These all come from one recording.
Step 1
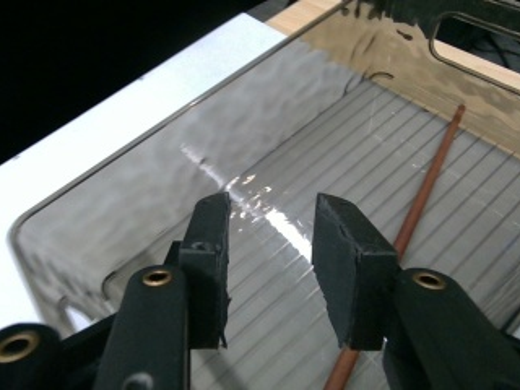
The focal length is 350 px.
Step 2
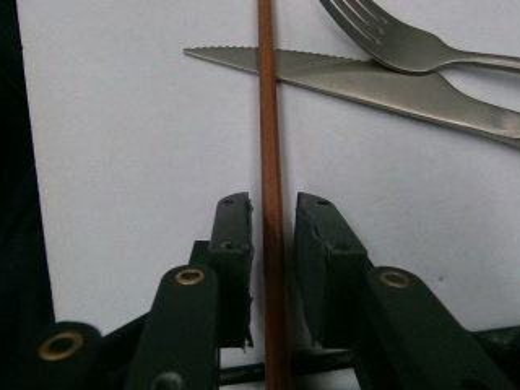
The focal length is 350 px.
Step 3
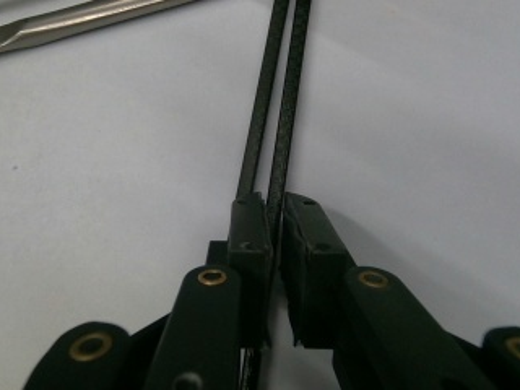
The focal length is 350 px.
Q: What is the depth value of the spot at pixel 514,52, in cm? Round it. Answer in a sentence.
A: Measured from the camera, the spot at pixel 514,52 is 13 centimeters away.
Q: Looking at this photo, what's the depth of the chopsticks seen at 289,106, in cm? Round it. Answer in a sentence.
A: From where the picture was taken, the chopsticks seen at 289,106 is about 13 centimeters away.
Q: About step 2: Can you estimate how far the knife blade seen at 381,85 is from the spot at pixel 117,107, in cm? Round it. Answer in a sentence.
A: The actual distance between the spot at pixel 117,107 and the knife blade seen at 381,85 is close to 10 centimeters.
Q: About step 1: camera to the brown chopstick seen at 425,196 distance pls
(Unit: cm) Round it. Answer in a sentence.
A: The distance between the lens and the brown chopstick seen at 425,196 is 21 centimeters.
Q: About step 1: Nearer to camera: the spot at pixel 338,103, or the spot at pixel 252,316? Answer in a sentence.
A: Of the spot at pixel 338,103 and the spot at pixel 252,316, the shallower in depth is the spot at pixel 252,316.
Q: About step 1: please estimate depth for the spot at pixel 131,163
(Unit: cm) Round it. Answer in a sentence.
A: The spot at pixel 131,163 is at a depth of 17 centimeters.
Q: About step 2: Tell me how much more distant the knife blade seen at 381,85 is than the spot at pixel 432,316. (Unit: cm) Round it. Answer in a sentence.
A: How much farther the knife blade seen at 381,85 is than the spot at pixel 432,316 from the camera: 7 centimeters.
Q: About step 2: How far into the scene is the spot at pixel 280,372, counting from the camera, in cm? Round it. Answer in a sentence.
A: The depth of the spot at pixel 280,372 is 8 centimeters.
